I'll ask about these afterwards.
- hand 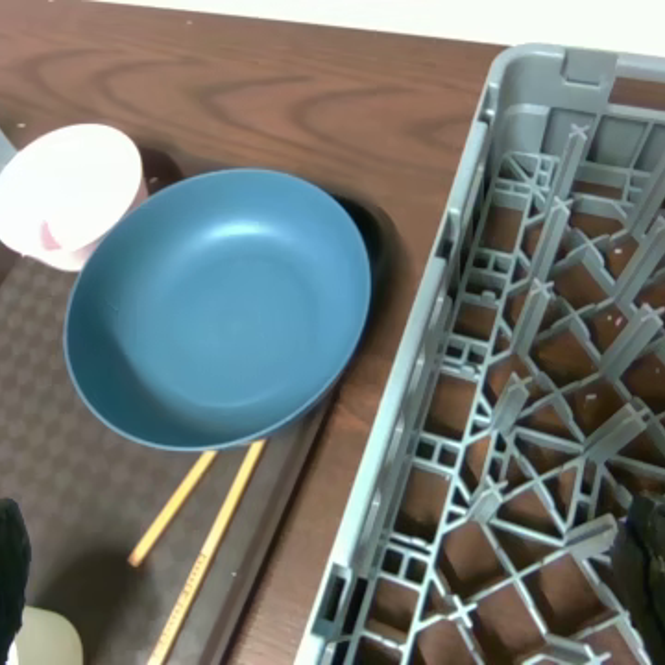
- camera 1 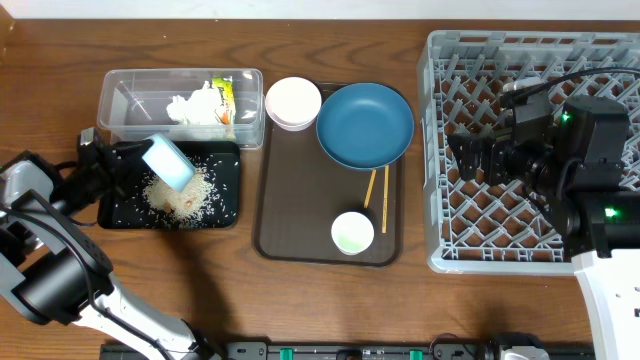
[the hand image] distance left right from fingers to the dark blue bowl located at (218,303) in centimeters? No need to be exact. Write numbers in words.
Left: seven centimetres
